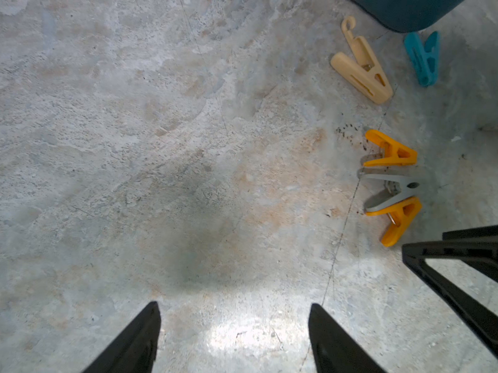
Q1. In the camera image, with column numbers increasing rightward, does the grey clothespin have a smaller or larger column number than the gripper?
A1. Larger

Q2. If the wrist camera were remounted upside down, on which side of the gripper would the blue pin show up in its photos, right or left?
A2. Left

Q3. Treated as a south-up map, would the blue pin lie to the south of the grey clothespin?
A3. Yes

Q4. Would the horizontal pixel coordinate of the centre be larger than that of the blue pin?
A4. No

Q5. If a hand at the photo's centre retreats from the grey clothespin, does it go right or left?
A5. Left

